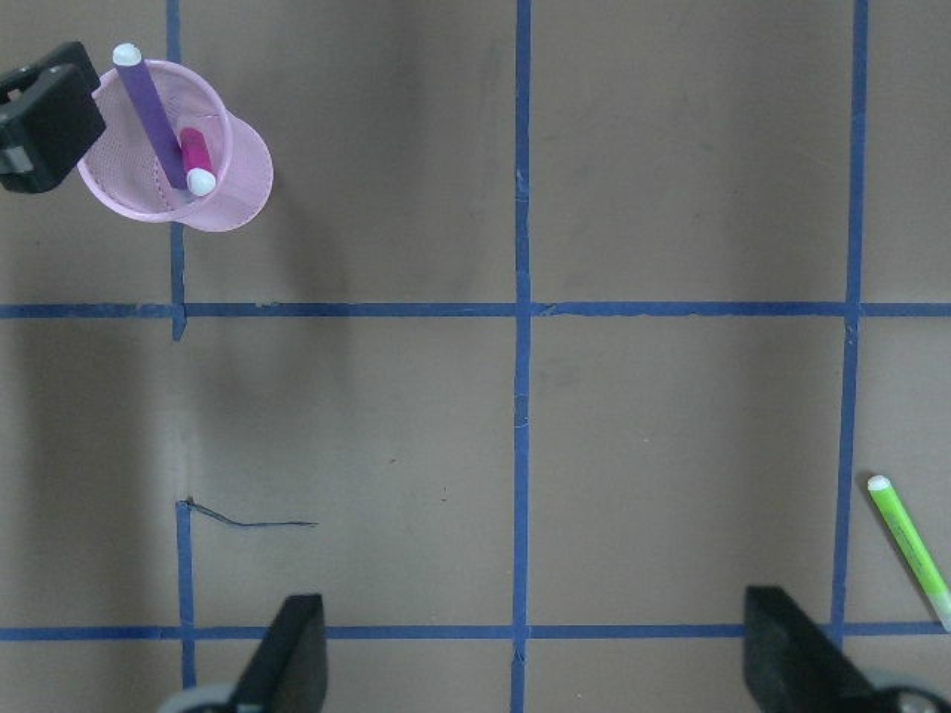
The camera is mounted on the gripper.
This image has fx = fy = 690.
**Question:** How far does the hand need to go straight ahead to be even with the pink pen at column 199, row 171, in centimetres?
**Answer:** roughly 25.2 cm

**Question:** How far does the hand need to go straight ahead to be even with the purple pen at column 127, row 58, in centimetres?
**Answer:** roughly 19.0 cm

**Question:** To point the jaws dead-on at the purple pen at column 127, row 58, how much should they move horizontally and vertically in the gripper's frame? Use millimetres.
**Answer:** left: 181 mm / up: 181 mm

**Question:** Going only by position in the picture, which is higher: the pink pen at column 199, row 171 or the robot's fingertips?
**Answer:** the pink pen at column 199, row 171

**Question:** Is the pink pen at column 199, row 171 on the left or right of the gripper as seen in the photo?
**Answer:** left

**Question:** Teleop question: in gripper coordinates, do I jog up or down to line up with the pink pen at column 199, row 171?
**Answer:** up

